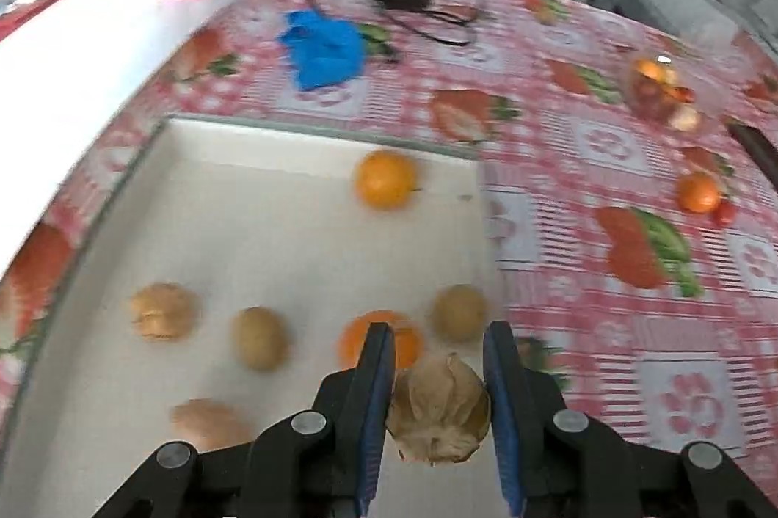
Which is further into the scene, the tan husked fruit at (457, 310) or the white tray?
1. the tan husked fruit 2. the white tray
2
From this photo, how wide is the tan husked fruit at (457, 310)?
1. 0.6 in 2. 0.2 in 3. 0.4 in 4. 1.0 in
4
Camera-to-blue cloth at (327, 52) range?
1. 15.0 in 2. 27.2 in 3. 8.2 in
1
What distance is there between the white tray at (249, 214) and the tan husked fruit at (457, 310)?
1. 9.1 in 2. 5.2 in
2
